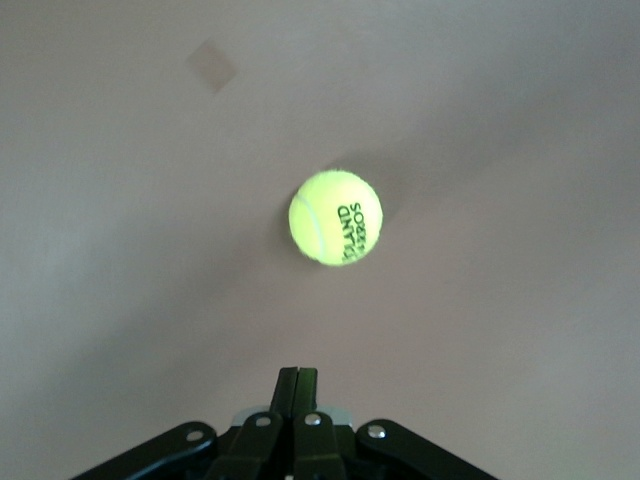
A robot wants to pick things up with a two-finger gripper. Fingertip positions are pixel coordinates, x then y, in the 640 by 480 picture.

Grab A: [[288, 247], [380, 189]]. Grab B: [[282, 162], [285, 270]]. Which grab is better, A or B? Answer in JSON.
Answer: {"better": "A", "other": "slips"}

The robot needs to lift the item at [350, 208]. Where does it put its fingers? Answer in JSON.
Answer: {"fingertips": [[290, 257], [378, 175]]}

